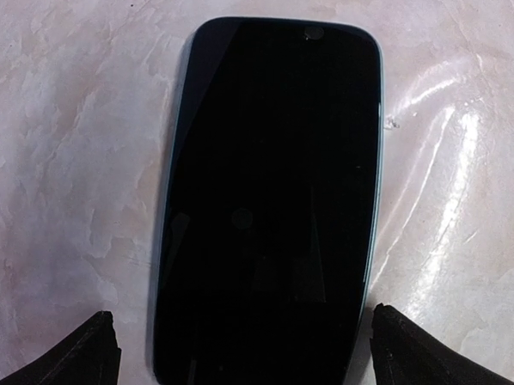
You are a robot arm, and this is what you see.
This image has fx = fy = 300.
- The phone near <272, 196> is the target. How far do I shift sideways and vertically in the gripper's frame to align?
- 9 millimetres to the right, 39 millimetres up
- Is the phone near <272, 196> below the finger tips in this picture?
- no
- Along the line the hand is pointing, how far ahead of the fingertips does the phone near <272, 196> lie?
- 24 millimetres
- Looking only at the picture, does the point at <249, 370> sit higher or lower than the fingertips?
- lower
